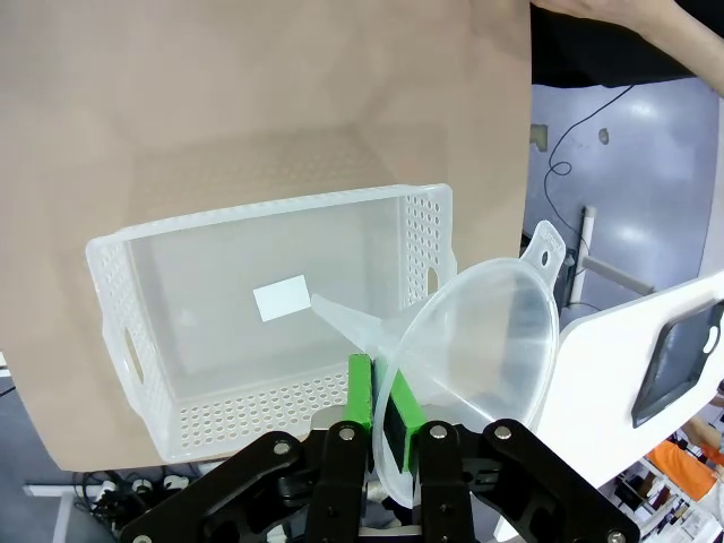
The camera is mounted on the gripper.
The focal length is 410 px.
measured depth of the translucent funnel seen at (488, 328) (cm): 18.1
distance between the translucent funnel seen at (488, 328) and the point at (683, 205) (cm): 272.2
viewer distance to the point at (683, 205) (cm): 201.1
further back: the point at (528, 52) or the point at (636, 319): point at (636, 319)
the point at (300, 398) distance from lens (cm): 39.6
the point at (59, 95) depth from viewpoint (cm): 25.0
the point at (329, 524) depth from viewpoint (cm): 7.7
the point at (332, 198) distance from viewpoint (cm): 29.7
